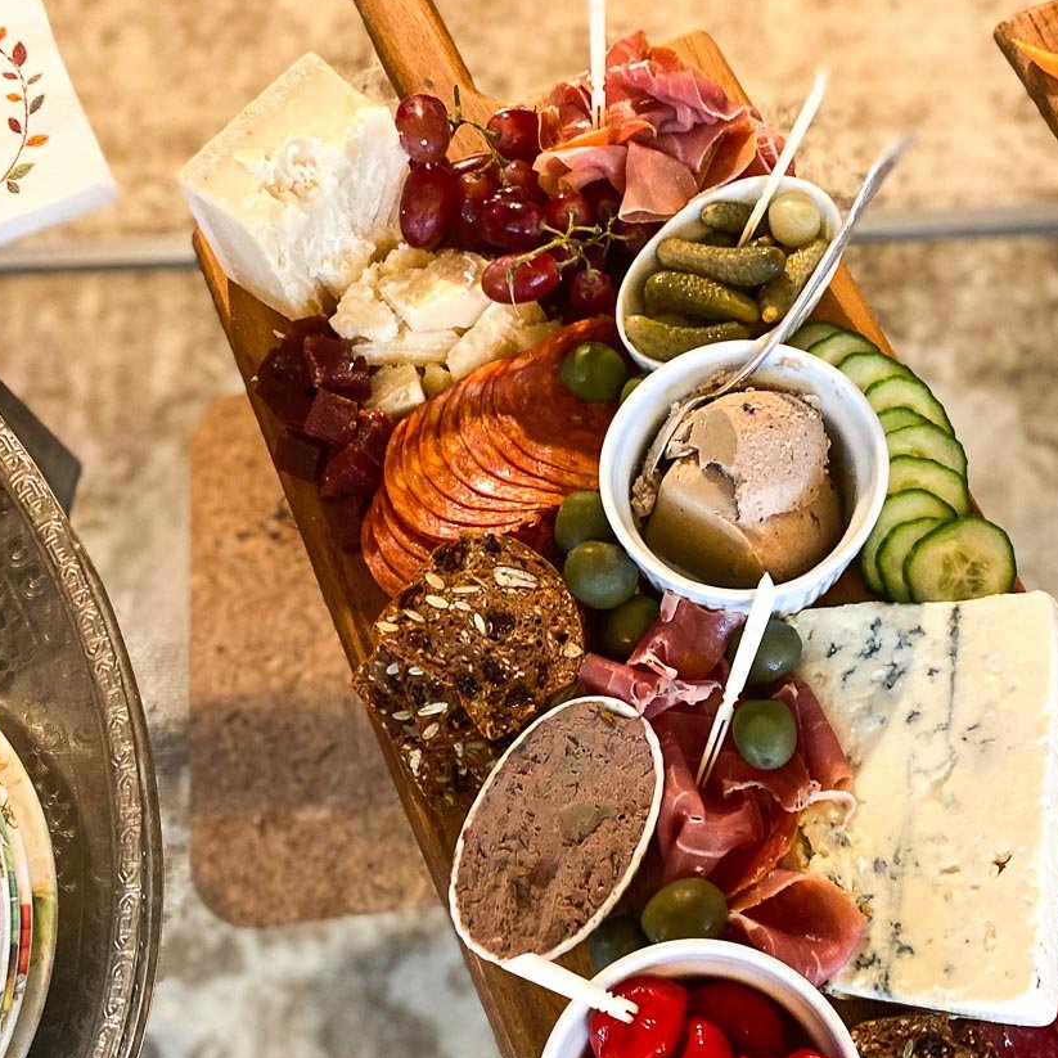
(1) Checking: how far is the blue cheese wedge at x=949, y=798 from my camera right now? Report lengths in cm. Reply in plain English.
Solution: The depth is 43.8cm.
